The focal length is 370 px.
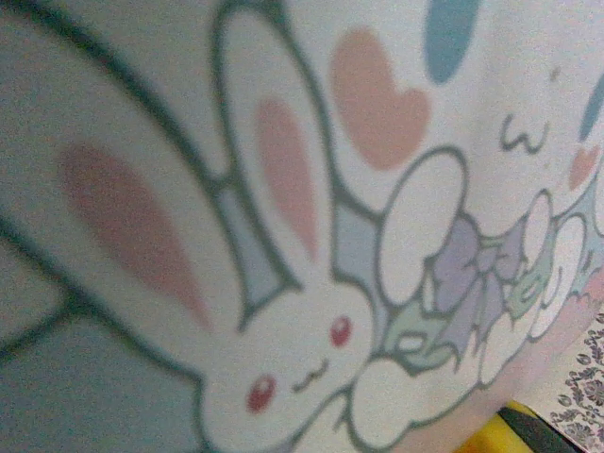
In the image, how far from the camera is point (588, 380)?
46.9cm

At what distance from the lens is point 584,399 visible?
465 millimetres
